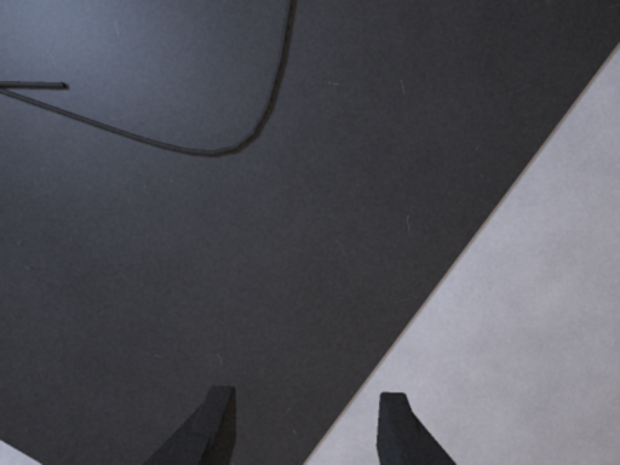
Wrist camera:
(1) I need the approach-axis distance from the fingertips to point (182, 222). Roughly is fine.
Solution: The axial distance from the jaws to point (182, 222) is 18 cm.
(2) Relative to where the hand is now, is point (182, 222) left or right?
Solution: To line up with point (182, 222), the gripper must shift left.
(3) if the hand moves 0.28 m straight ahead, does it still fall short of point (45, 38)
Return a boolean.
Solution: False
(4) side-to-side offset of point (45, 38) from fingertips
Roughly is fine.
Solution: The lateral offset of point (45, 38) from the gripper fingertips is 17 cm to the left.
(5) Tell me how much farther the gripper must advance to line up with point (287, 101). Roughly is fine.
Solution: Projected onto the approach axis, the distance from the fingertips to point (287, 101) comes to 18 cm.
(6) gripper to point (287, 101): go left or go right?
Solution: To bring the tool in line with point (287, 101), nudge it left.
